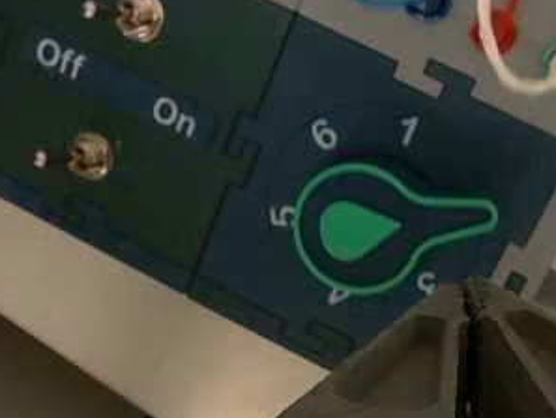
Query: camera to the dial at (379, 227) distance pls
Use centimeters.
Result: 24.8 centimetres
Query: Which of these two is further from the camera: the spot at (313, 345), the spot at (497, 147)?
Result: the spot at (313, 345)
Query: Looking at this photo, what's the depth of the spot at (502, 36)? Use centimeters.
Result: 23.3 centimetres
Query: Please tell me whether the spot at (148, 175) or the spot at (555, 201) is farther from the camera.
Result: the spot at (148, 175)
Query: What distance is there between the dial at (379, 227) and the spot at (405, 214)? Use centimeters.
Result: 0.9 centimetres
